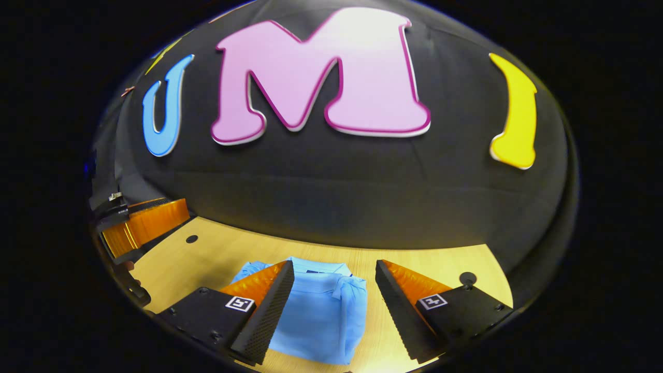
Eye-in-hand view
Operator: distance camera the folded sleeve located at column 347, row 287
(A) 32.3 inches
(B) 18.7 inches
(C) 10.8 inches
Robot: (C)
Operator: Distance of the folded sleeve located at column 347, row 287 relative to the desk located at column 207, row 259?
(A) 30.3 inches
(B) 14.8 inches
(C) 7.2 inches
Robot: (B)
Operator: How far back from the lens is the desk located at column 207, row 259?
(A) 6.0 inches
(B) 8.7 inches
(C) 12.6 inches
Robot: (C)
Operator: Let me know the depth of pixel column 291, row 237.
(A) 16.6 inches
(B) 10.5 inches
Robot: (A)
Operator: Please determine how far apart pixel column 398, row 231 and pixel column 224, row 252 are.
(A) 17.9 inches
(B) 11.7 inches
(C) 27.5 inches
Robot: (A)
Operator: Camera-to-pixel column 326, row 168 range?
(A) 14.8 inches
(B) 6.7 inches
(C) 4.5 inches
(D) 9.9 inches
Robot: (D)
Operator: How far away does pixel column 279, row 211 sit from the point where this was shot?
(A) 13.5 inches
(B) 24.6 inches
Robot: (A)
